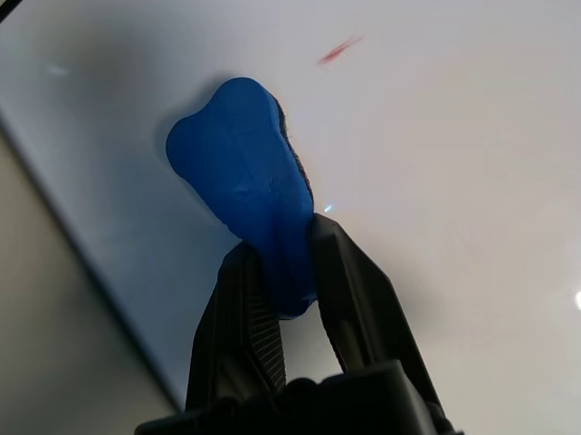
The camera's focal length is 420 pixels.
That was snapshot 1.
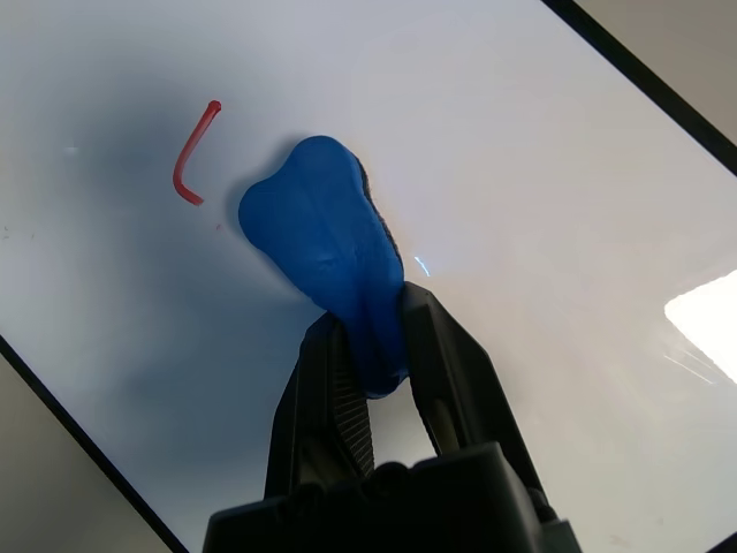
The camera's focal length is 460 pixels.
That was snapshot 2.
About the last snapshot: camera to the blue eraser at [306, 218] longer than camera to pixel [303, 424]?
yep
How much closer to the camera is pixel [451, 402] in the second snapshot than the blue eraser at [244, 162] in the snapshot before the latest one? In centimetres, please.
3.7 cm
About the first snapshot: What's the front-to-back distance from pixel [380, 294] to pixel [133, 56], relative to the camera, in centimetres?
5.3 cm
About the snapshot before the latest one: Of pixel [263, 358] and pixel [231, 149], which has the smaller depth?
pixel [263, 358]
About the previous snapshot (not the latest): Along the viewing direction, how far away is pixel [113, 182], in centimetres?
16.4 cm
